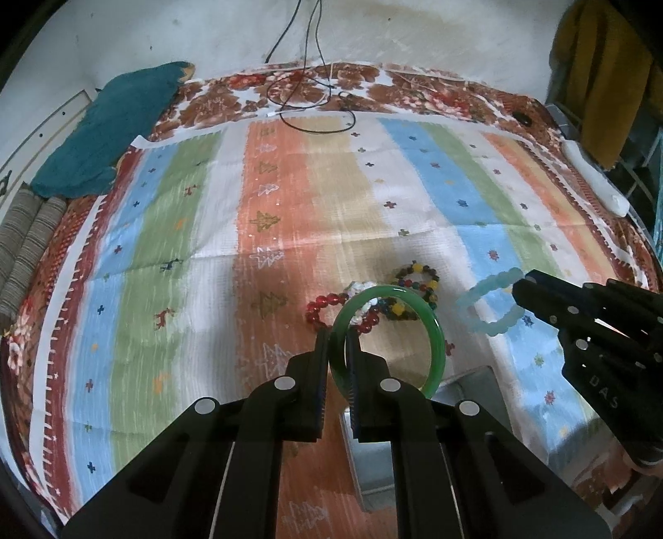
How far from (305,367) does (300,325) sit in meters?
0.183

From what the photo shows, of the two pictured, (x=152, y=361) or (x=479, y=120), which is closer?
(x=152, y=361)

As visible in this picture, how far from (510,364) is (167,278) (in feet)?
1.485

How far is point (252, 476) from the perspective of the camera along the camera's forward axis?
0.135 feet

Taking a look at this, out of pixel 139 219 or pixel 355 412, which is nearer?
pixel 355 412

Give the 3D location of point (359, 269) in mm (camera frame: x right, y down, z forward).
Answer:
(35, 0, 317)

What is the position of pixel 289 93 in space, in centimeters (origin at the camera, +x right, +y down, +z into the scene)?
(-12.6, -51.8, 61.7)

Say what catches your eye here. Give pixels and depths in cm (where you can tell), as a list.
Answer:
- striped bedspread [415, 173]: 43.8 cm
- pale blue bead bracelet [484, 292]
- green bangle [434, 340]

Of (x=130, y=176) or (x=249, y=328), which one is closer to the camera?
(x=249, y=328)

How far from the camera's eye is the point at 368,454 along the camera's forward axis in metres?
0.195

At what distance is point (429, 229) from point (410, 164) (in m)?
0.175

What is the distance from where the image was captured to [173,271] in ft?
0.976

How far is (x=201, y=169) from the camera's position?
42.5cm

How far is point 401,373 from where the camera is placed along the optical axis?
0.809 feet

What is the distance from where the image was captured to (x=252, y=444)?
0.169ft

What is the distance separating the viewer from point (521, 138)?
65.5 cm

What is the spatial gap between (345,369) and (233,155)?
0.476 metres

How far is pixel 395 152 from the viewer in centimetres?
47.5
